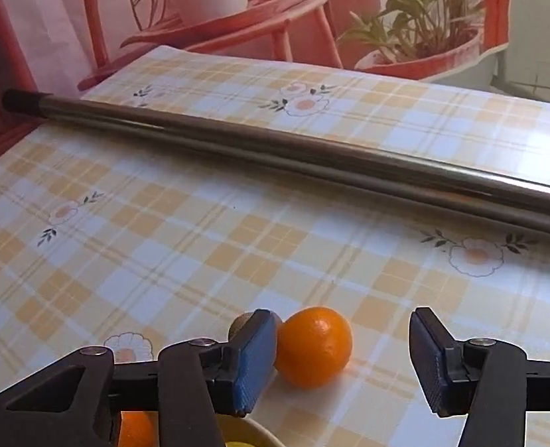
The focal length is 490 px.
Q1. Tell me how far into the scene point (16, 41) sits, measured from the camera. (Unit: inches) Round it.
A1. 25 inches.

Q2. Find the depth of point (117, 352). (Unit: inches) Round it.
A2. 11 inches.

Q3. Depth of point (92, 223) from the viewer (inches)? Round it.
A3. 15 inches.

Q4. Is point (430, 278) further back in the scene than point (259, 231)?
A4. Nope.

Q5. Is point (128, 262) or point (288, 409) the nearer one?
A5. Point (288, 409).

Q6. Please determine how far apart point (288, 409) and point (128, 262) are. (Unit: inches) Round it.
A6. 6 inches.

